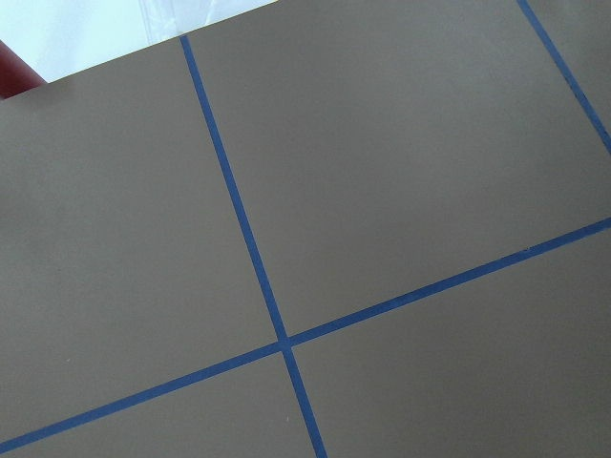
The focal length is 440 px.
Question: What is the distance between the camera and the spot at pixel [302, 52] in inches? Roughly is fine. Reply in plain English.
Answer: 21 inches or so.

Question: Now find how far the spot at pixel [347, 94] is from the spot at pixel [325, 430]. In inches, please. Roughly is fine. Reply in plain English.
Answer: Somewhere around 14 inches.

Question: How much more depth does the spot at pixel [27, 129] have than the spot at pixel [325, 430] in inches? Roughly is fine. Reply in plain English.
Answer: My estimate is 4 inches.

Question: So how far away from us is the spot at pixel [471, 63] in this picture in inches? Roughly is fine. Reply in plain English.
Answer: 20 inches.

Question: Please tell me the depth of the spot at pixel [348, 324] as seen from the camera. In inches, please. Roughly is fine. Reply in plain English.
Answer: Depth: 18 inches.

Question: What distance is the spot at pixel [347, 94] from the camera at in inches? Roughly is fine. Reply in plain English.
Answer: Roughly 20 inches from the viewpoint.

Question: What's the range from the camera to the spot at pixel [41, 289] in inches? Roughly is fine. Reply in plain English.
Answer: Somewhere near 19 inches.

